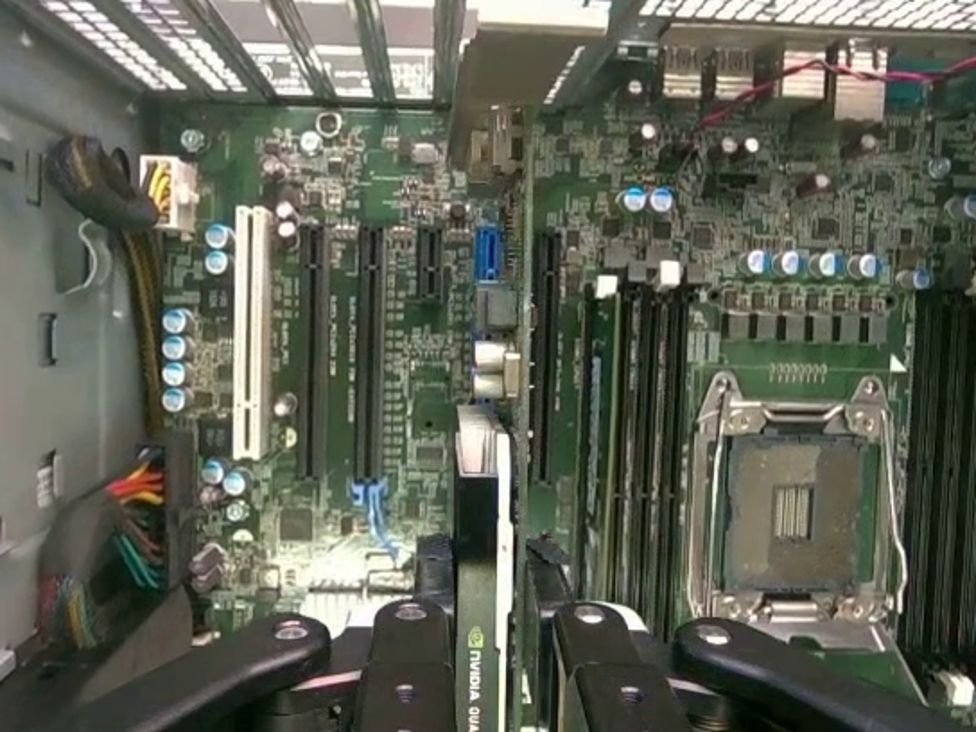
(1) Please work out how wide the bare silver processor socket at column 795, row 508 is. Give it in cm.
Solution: 7.7 centimetres
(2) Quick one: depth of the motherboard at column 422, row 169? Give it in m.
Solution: 0.252 metres
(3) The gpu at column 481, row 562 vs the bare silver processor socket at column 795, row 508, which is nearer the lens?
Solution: The gpu
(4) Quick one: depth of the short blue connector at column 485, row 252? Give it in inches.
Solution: 9.8 inches
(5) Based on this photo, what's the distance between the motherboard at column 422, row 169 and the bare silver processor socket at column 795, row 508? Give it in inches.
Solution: 7.3 inches
